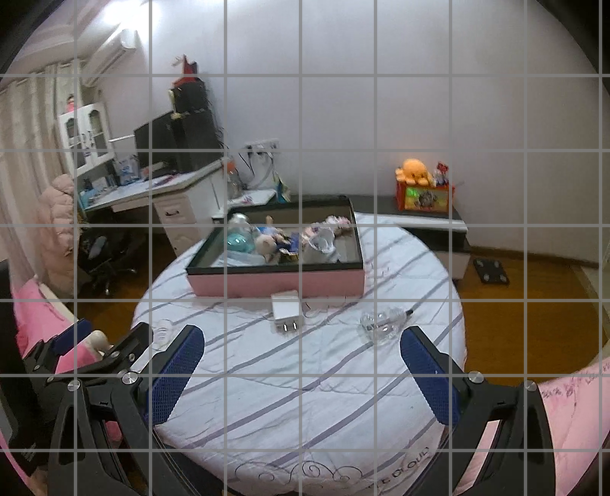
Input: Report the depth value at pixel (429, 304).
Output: 30.0 cm
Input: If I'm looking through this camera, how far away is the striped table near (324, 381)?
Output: 23.7 cm
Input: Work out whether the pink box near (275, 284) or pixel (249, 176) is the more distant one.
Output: Pixel (249, 176)
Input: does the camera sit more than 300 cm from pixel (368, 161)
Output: No
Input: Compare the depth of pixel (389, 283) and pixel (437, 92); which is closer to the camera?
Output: Pixel (389, 283)
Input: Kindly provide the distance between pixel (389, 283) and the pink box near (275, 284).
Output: 17.4 cm
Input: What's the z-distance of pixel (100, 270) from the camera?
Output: 149.1 cm
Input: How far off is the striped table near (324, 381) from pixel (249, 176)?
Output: 155.0 cm
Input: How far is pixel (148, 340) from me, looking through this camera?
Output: 14.1 cm
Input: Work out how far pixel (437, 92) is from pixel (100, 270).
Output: 278.9 cm
